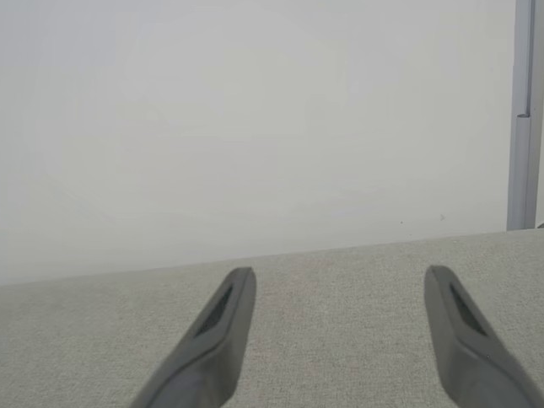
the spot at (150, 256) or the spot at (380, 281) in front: The spot at (380, 281).
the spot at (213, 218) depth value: 696 millimeters.
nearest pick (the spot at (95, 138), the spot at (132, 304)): The spot at (132, 304).
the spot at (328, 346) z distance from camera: 326 millimeters.
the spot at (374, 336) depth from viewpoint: 325 millimeters.
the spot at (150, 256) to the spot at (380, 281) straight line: 457 millimeters.
